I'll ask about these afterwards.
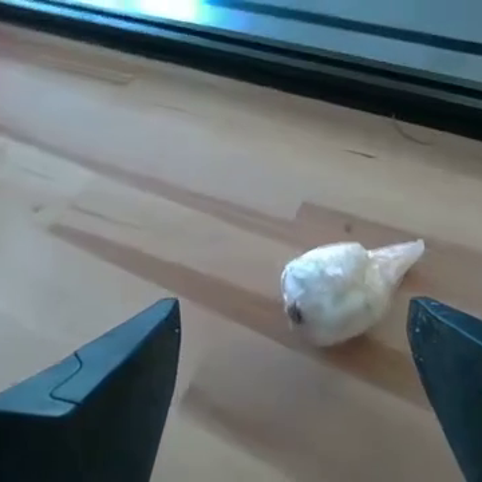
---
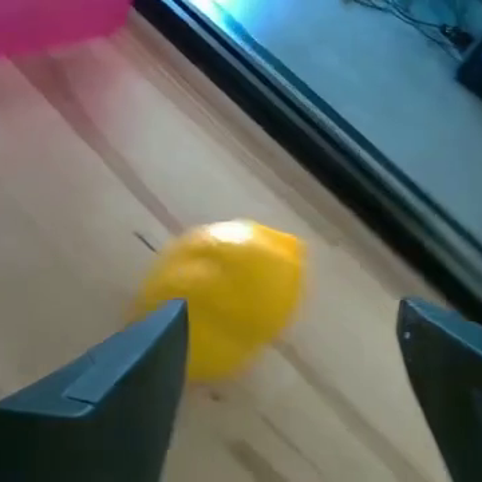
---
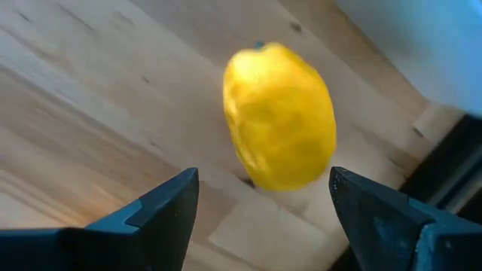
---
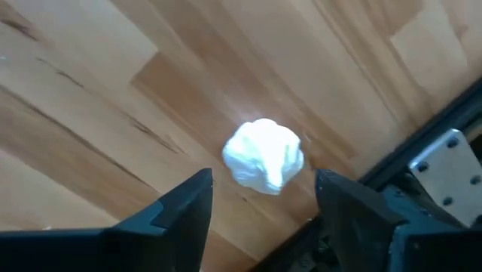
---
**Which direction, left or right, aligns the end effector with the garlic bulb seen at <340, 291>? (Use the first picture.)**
right

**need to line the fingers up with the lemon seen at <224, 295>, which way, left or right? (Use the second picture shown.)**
left

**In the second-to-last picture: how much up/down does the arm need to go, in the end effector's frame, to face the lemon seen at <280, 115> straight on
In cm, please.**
up: 3.1

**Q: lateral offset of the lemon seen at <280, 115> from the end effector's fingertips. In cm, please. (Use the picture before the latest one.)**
right: 0.2

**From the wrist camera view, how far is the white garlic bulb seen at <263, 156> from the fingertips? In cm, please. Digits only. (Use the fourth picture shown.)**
5.3

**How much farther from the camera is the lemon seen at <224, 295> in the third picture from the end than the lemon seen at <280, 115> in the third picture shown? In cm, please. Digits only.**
4.6

